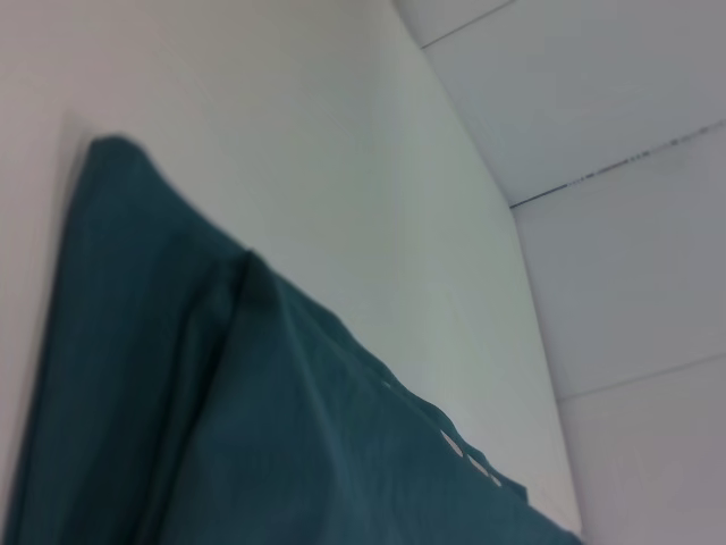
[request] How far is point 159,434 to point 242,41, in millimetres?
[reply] About 287 millimetres
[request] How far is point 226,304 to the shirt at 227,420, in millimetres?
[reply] About 53 millimetres
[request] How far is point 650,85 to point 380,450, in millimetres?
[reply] About 878 millimetres
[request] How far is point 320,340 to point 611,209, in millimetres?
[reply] About 884 millimetres
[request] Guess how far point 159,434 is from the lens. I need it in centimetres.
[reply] About 25 centimetres
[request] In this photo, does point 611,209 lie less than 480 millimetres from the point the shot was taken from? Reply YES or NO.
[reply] NO
